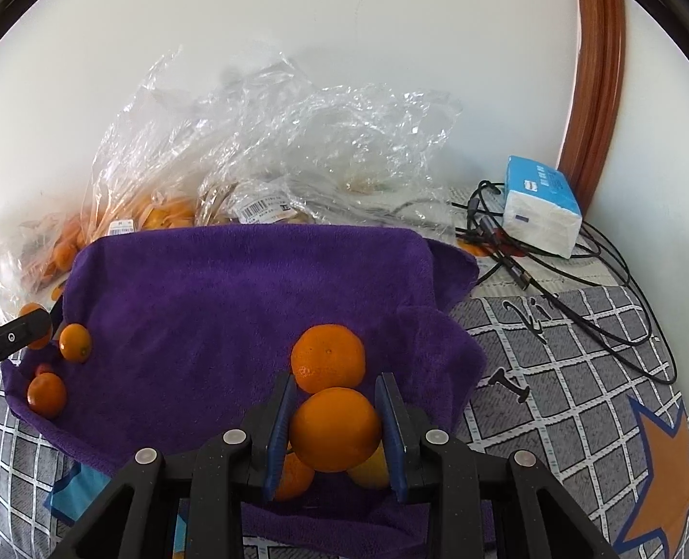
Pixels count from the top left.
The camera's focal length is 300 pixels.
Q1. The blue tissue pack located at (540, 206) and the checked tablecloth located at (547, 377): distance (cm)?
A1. It's about 17.4 cm.

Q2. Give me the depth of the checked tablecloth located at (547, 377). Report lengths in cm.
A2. Its depth is about 16.6 cm.

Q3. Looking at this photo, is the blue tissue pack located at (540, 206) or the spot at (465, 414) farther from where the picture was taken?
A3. The blue tissue pack located at (540, 206) is more distant.

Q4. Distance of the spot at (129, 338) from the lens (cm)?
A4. I'd estimate 19.2 cm.

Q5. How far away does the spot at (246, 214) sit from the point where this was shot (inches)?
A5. 10.1 in.

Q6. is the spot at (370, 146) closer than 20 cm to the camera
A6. No

